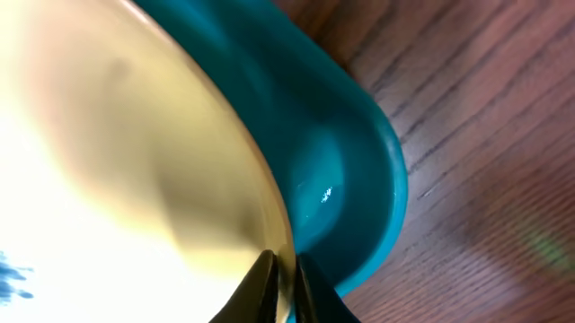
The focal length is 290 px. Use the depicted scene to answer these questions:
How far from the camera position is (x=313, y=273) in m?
0.075

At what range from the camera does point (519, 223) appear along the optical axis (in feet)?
0.358

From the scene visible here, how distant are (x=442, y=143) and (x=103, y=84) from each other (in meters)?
0.104

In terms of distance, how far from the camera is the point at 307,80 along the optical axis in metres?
0.078

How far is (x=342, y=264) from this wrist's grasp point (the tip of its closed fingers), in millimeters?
25

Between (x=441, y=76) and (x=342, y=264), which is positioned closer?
(x=441, y=76)

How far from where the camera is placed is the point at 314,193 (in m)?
0.097

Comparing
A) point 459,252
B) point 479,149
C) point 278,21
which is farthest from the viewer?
point 459,252

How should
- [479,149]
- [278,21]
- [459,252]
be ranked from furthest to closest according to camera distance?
[459,252] → [479,149] → [278,21]

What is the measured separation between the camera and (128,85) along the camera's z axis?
8.1 centimetres

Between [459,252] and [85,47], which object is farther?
[459,252]

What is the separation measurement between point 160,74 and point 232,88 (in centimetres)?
2.0

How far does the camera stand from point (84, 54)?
78 millimetres

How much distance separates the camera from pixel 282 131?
8.8 cm

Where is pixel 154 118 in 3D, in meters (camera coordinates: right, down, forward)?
(-0.038, -0.012, 0.085)

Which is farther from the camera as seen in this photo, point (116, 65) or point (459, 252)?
point (459, 252)

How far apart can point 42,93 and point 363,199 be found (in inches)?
3.97

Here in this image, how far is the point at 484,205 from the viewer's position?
0.344 ft

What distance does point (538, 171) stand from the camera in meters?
0.099

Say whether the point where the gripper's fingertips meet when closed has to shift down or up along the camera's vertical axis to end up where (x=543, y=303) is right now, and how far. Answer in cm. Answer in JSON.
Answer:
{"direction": "down", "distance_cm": 2.9}

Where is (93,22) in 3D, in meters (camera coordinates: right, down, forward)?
(-0.049, -0.035, 0.073)

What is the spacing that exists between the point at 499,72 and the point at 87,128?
0.403 feet

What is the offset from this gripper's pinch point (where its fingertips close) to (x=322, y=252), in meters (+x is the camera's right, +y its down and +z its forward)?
(0.014, -0.001, 0.012)

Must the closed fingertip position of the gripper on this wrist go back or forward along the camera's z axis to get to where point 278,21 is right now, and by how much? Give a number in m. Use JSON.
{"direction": "back", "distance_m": 0.022}

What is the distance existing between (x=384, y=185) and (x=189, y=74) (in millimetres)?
65

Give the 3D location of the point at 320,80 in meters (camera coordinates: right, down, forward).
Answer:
(0.009, -0.021, 0.077)

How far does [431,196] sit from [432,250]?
2.6 cm
